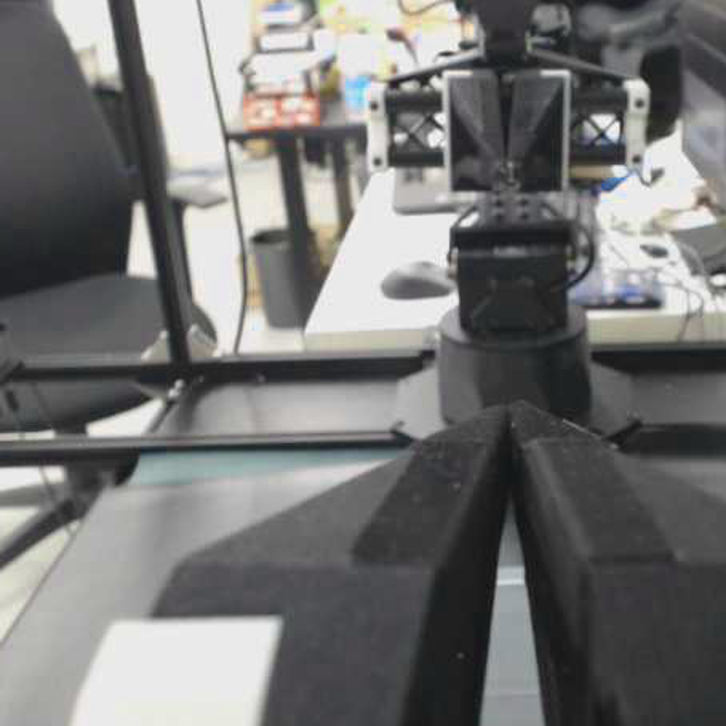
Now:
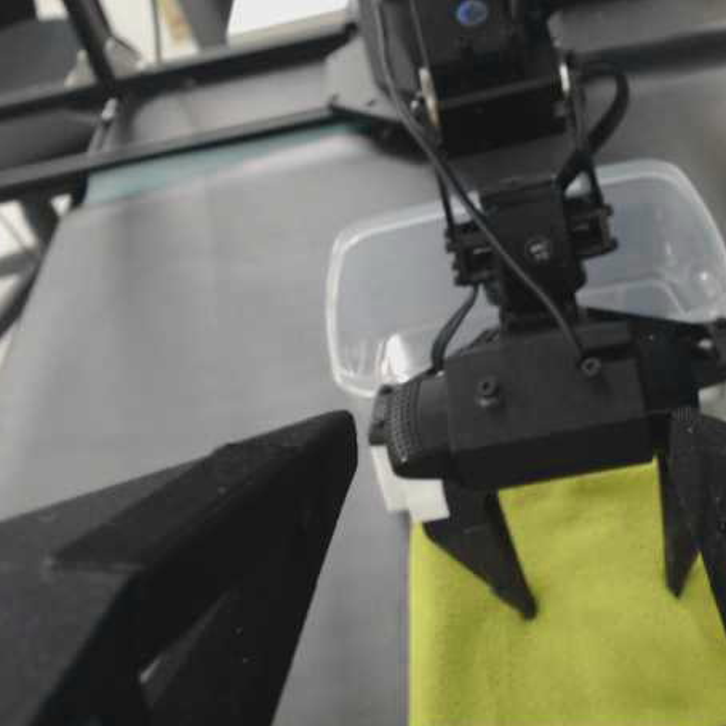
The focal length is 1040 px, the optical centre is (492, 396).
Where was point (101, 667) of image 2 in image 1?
on the gripper
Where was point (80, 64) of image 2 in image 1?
[160, 342]
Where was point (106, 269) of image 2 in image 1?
[134, 559]
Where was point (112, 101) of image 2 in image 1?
[181, 381]
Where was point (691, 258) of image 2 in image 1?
out of view
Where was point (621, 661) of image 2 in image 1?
out of view
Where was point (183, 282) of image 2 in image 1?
hidden
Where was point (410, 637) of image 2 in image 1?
out of view
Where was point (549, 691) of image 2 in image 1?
out of view
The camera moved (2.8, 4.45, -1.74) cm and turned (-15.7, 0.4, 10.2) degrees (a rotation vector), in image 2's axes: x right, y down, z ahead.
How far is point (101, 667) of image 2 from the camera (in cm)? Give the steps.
In image 1: it moves with the camera, so can't triangulate
Depth by eye ≈ 8.0 cm
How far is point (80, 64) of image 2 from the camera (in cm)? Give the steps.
In image 1: (160, 342)
Lens distortion: small
With the camera's turn undone = (160, 342) rotated by (15.7, -0.4, -10.2) degrees = (106, 111)
Shift in y = 111 − 64 = 47 px
Pixels from centre = 111 − 396 = -285 px
Depth = (focal length × move down − pixels from centre × move ahead) / shift = (1040 × 4.45 − (-285) × (-1.74)) / 47 = (4628 − 495.9) / 47 = 4132.1 / 47 = 87.9 cm
